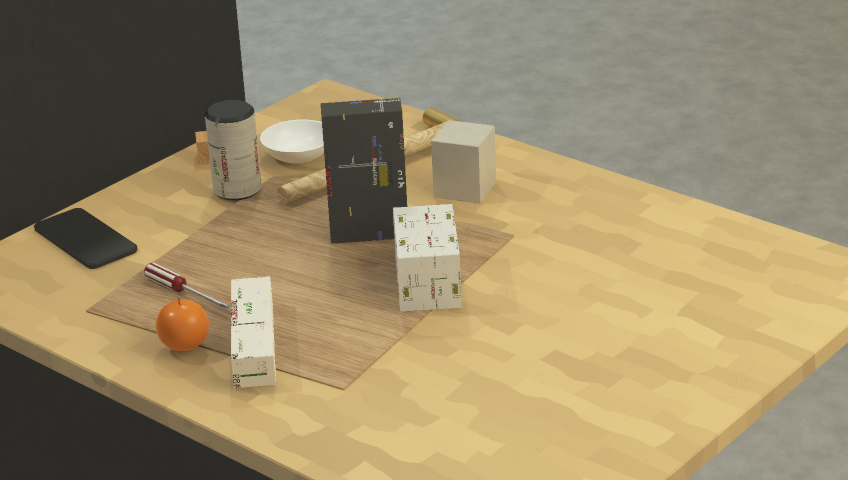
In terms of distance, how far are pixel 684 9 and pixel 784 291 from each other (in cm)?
312.1

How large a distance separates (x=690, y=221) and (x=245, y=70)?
9.131 feet

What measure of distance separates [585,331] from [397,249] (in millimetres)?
244

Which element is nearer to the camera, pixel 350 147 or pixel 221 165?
pixel 350 147

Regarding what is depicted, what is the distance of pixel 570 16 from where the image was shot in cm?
535.2

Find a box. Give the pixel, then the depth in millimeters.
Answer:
[252, 333], 2220 millimeters

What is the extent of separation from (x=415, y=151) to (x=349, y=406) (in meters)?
0.619

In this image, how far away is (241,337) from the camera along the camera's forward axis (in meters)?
2.213

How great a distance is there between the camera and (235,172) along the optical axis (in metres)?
2.573

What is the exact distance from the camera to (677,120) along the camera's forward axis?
474.5 cm

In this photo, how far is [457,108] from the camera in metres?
4.860

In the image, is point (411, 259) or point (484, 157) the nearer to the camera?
point (411, 259)

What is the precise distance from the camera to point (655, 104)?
15.849 ft

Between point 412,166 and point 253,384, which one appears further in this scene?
point 412,166

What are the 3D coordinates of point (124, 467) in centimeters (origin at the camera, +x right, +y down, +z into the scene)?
(-48.7, 37.0, 313.6)

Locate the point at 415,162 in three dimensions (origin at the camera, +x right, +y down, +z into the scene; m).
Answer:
(-0.012, -0.108, 2.679)

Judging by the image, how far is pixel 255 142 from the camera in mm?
2577

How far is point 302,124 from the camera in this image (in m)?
2.741
